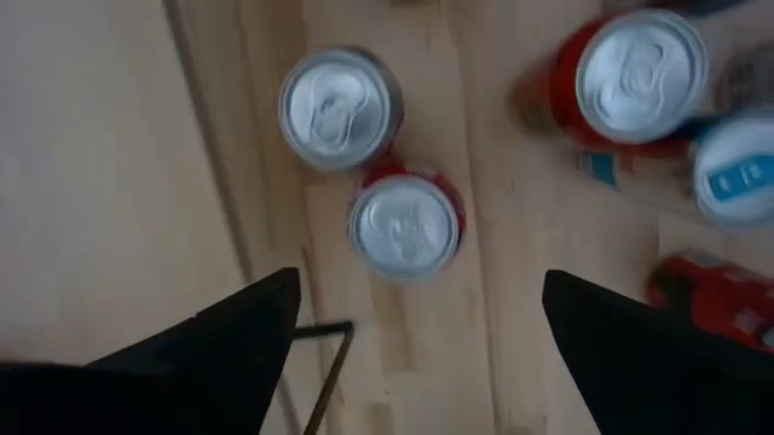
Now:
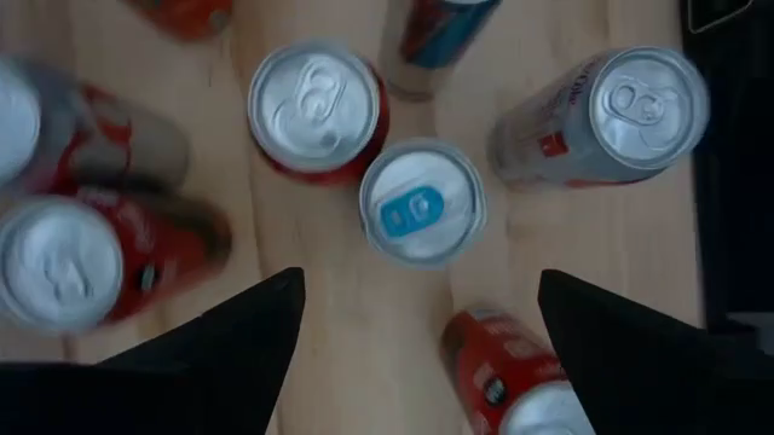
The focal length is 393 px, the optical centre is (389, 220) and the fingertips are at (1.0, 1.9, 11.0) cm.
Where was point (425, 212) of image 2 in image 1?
[756, 178]
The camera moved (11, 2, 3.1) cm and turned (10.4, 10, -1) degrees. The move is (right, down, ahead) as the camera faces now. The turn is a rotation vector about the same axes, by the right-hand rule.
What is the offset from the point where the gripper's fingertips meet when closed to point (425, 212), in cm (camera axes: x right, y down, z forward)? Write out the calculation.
In image 1: (756, 178)
Lens distortion: small
With the camera's turn undone = (756, 178) rotated by (-10.4, -10, 1) degrees = (644, 256)
Disparity in x = 644 − 425 = 219 px
Pixels from centre = 644 − 389 = 255 px
Depth = (focal length × move right − pixels from centre × move ahead) ÷ disparity = (393 × 11 − 255 × 3.1) ÷ 219 = (4323 − 790.5) ÷ 219 = 3532.5 ÷ 219 = 16.1 cm
Right of the camera = (x − centre x) × depth ÷ focal length = (425 − 389) × 16.1 ÷ 393 = 1.5 cm
Down from the camera = (y − centre y) × depth ÷ focal length = (212 − 220) × 16.1 ÷ 393 = -0.3 cm
Offset = (right, down, depth) − fingertips = (1.5, -0.3, 16.1) − (1.0, 1.9, 11.0) = (0.5, -2.2, 5.1) cm
Would closing now pinch that exact spot? no
